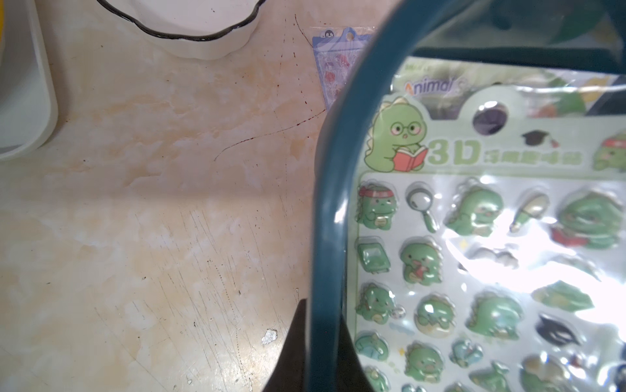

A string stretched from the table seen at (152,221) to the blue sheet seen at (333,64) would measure 22.4 cm.
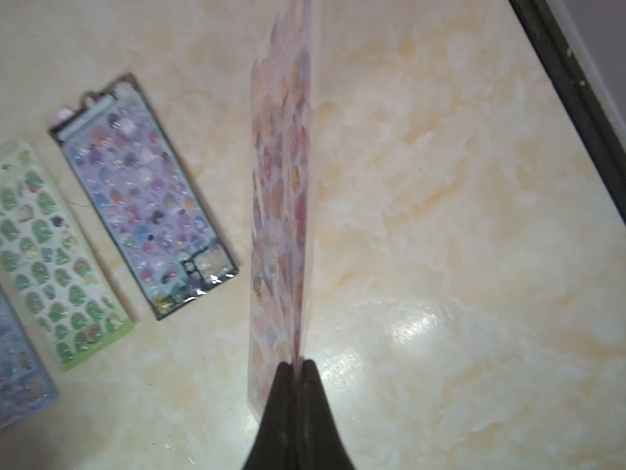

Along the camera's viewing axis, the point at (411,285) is 23.4 cm out.
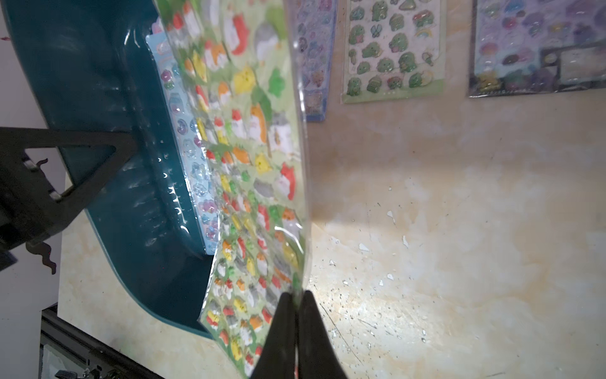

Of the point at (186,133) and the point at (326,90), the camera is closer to the point at (186,133).
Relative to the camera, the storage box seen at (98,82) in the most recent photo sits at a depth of 16.0 cm.
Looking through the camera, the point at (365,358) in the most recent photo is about 22.3 cm away.
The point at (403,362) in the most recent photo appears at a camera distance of 20.9 cm.
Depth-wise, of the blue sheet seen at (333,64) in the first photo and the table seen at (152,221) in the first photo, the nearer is the table.
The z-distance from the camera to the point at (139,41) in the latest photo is 16.6 cm.
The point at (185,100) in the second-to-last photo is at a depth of 22.2 cm.
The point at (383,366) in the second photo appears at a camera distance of 24.2 cm.
